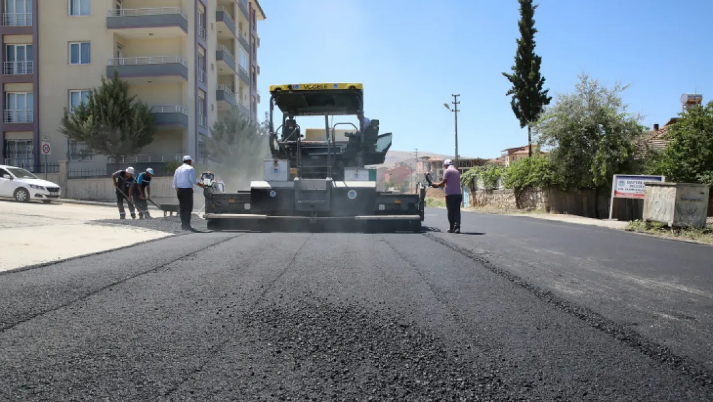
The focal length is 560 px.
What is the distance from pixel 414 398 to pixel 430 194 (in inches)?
2473

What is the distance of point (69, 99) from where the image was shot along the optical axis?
99.6 feet

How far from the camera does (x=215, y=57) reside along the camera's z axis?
121ft

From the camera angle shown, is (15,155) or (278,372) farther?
(15,155)

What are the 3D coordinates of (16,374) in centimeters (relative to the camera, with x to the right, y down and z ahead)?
(-186, 95, 304)

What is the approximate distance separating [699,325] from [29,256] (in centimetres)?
792

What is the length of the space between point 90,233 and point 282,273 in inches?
252

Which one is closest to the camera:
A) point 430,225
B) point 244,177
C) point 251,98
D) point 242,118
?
point 430,225

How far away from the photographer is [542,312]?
451 cm

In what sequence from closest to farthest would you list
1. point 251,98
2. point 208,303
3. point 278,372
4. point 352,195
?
point 278,372 < point 208,303 < point 352,195 < point 251,98

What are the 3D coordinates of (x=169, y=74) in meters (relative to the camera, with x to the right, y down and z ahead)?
(-10.10, -6.79, 29.97)

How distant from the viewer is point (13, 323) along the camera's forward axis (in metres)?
4.00

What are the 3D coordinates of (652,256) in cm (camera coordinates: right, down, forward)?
(452, 85, 847)

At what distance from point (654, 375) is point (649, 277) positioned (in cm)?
380

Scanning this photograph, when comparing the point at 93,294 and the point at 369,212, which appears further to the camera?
the point at 369,212

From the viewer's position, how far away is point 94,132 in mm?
27016

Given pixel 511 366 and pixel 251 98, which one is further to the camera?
pixel 251 98

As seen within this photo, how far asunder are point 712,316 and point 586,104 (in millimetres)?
23480

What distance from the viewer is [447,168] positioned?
12.4 m

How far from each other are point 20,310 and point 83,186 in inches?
995

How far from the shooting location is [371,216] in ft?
38.0

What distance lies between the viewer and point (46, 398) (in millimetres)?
2725

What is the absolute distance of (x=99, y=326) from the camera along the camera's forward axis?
156 inches
